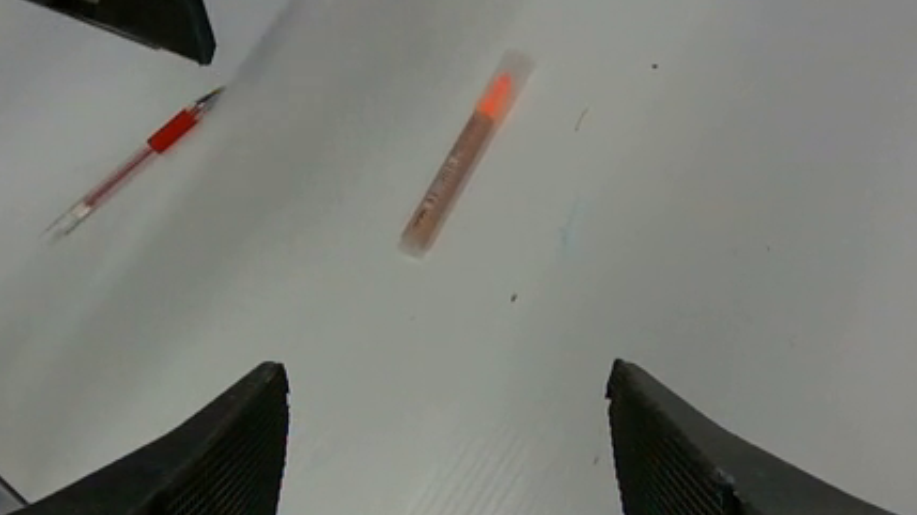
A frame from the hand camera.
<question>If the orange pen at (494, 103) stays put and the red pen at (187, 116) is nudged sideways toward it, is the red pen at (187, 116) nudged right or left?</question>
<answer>right</answer>
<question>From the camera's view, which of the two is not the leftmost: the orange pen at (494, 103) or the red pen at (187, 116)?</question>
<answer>the orange pen</answer>
